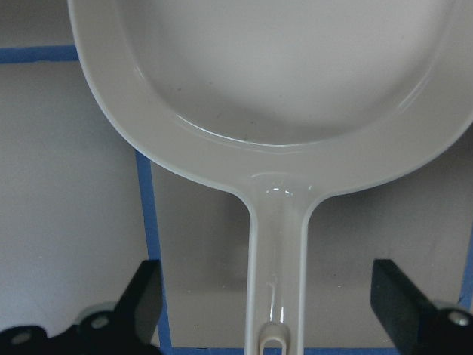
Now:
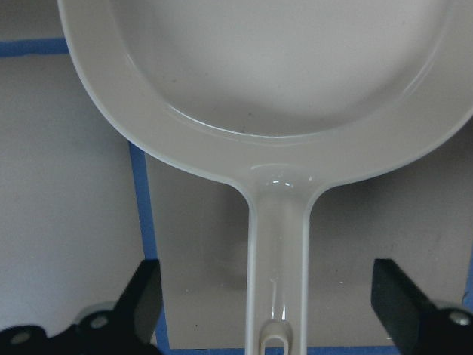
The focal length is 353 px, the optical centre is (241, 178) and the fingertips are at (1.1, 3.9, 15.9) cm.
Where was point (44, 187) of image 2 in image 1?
[51, 190]
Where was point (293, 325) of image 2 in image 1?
[290, 327]
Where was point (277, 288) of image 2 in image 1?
[276, 291]
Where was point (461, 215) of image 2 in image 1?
[457, 223]
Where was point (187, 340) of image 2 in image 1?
[188, 339]
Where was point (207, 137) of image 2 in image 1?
[211, 145]
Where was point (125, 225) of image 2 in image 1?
[130, 227]
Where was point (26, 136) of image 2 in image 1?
[35, 140]
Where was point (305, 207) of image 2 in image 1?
[304, 215]
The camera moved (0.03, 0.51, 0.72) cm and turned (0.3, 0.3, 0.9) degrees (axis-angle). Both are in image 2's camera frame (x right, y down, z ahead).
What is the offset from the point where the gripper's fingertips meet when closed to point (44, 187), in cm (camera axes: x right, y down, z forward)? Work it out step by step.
Match in image 1: (51, 190)
Lens distortion: small
With the camera's turn undone = (51, 190) rotated by (-0.3, -0.3, -0.9) degrees = (49, 195)
Disparity in y = 195 − 187 = 8 px, too small to triangulate
Estimated depth ≈ 24.8 cm
Right of the camera = (x − centre x) × depth ÷ focal length = (44 − 241) × 24.8 ÷ 353 = -13.8 cm
Down from the camera = (y − centre y) × depth ÷ focal length = (187 − 178) × 24.8 ÷ 353 = 0.6 cm
Offset = (right, down, depth) − fingertips = (-13.8, 0.6, 24.8) − (1.1, 3.9, 15.9) = (-14.9, -3.3, 8.9) cm
Would the fingertips close on that exact spot? no
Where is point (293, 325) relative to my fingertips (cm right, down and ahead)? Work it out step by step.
Match in image 1: (290, 327)
Lens distortion: small
With the camera's turn undone = (290, 327) rotated by (-0.3, -0.3, -0.9) degrees = (291, 328)
Disparity in y = 328 − 325 = 3 px, too small to triangulate
Estimated depth ≈ 19.9 cm
Right of the camera = (x − centre x) × depth ÷ focal length = (293 − 241) × 19.9 ÷ 353 = 2.9 cm
Down from the camera = (y − centre y) × depth ÷ focal length = (325 − 178) × 19.9 ÷ 353 = 8.3 cm
Offset = (right, down, depth) − fingertips = (2.9, 8.3, 19.9) − (1.1, 3.9, 15.9) = (1.8, 4.4, 4.0) cm
Would the fingertips close on that exact spot? no
